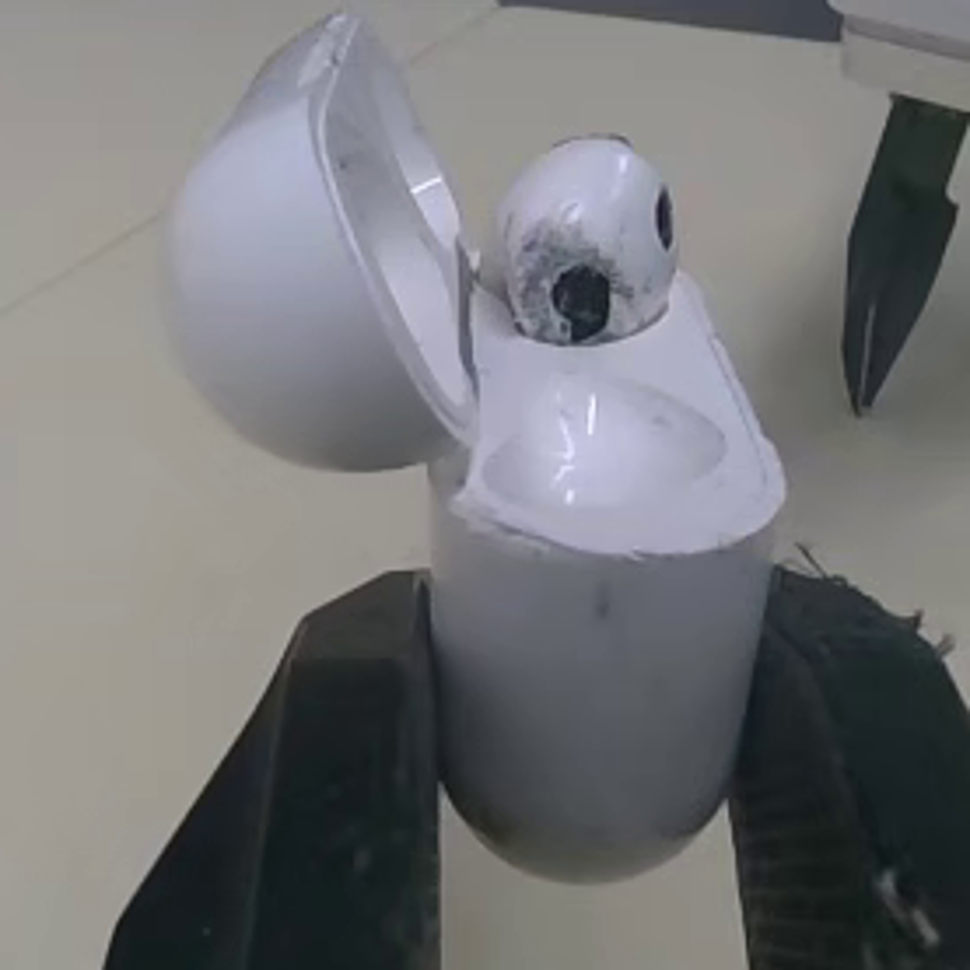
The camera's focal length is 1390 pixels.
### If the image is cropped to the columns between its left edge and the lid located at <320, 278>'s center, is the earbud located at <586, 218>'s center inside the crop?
No.

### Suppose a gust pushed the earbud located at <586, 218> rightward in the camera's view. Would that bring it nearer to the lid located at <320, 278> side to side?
No.

